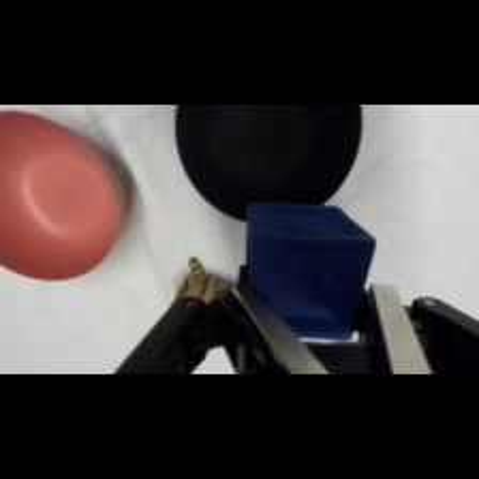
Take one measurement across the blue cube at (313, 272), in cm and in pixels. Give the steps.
Physical size ≈ 5.1 cm
Opposite edges: (251, 270), (366, 274)
Size in the image = sqrt((366 - 251)^2 + (274 - 270)^2) = 115 px
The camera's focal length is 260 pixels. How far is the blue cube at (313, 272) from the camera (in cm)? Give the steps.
Distance = focal length * physical size / size in the image = 260 * 5.1 / 115 = 11.5 cm
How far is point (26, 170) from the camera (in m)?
0.307
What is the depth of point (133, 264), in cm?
34.8
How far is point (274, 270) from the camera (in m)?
0.117
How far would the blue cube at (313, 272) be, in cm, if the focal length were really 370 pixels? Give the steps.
Distance = focal length * physical size / size in the image = 370 * 5.1 / 115 = 16.4 cm
